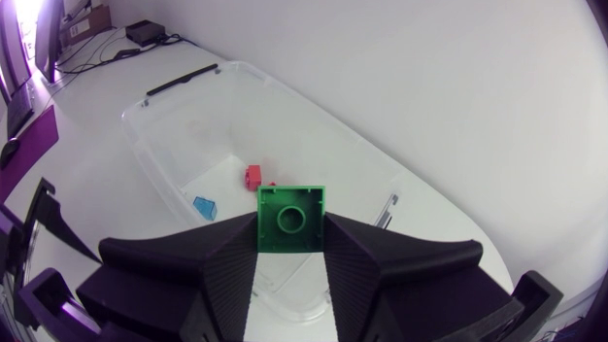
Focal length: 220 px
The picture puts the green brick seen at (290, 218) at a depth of ten centimetres.
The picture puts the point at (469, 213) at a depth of forty-seven centimetres.
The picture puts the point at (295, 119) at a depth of twenty-seven centimetres.
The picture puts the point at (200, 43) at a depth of sixty-three centimetres.
